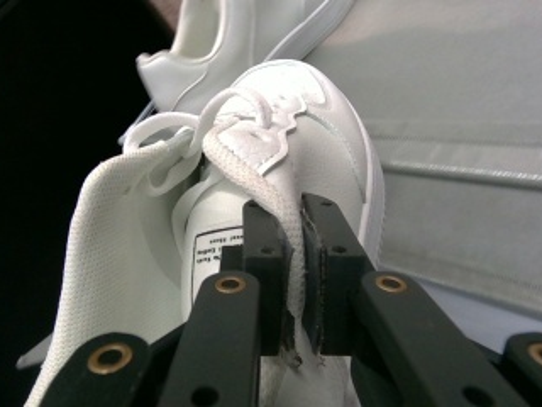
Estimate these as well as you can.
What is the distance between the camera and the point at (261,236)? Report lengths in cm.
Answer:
9.0
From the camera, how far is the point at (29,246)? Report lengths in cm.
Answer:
116.1
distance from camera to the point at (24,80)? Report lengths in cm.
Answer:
104.3
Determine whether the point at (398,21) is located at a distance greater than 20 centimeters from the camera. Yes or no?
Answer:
yes
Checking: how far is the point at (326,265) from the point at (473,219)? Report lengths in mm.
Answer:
353
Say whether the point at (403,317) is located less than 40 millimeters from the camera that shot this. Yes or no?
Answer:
no
